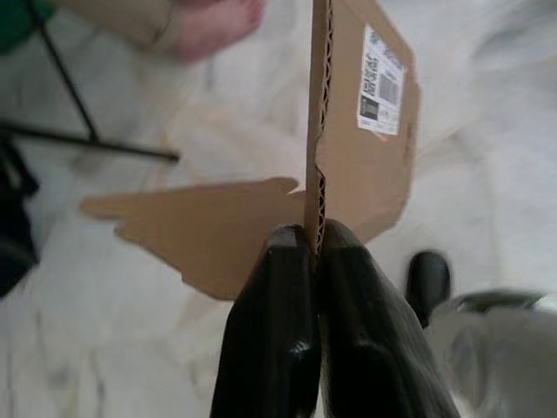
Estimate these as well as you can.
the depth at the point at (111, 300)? ~31.7 inches
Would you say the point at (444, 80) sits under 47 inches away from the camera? yes
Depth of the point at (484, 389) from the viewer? ~9.9 inches
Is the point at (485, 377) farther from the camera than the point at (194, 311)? no
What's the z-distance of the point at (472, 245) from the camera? ~23.6 inches
